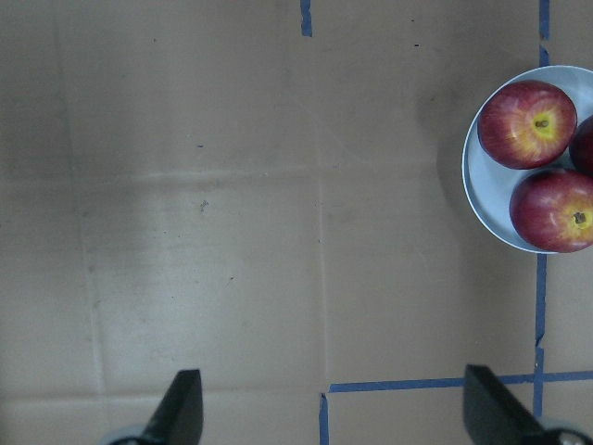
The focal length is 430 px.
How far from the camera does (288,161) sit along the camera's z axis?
439 millimetres

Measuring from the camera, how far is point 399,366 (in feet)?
1.54

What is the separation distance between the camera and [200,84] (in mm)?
429

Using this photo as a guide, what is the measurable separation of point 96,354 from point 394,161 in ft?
1.24

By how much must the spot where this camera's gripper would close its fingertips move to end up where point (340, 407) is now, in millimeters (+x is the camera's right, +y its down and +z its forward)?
(35, 146, 316)

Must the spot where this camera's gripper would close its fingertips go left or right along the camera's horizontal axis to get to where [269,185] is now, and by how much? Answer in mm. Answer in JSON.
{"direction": "left", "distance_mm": 42}

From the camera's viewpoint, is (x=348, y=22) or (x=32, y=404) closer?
(x=348, y=22)

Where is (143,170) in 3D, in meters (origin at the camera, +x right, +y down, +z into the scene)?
(-0.158, -0.055, 0.441)

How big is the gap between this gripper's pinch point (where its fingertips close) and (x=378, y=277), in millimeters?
304

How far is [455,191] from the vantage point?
1.453 ft

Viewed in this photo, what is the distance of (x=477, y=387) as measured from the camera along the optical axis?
0.13 metres

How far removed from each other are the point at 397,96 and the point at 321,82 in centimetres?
7.7

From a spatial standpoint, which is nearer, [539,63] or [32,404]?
[539,63]

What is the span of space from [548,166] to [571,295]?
145 mm

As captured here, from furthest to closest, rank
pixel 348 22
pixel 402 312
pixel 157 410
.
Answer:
pixel 402 312, pixel 348 22, pixel 157 410

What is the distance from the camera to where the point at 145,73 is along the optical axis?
0.43 metres

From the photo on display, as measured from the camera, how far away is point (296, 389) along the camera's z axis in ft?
1.55

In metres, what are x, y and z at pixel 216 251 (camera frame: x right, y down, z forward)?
(-0.086, 0.029, 0.452)

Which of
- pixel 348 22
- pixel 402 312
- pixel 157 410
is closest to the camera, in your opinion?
pixel 157 410

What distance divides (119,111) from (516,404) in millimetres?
428

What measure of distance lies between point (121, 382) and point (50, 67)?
338mm

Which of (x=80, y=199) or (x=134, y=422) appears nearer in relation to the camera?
(x=80, y=199)

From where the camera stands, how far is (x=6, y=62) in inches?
16.76

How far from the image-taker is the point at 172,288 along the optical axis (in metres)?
0.46

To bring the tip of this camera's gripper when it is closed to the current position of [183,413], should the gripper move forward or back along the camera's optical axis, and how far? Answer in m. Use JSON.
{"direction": "back", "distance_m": 0.035}

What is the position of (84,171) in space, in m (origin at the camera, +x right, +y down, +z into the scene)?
(-0.218, -0.054, 0.441)

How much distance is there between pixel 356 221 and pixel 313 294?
9.0 centimetres
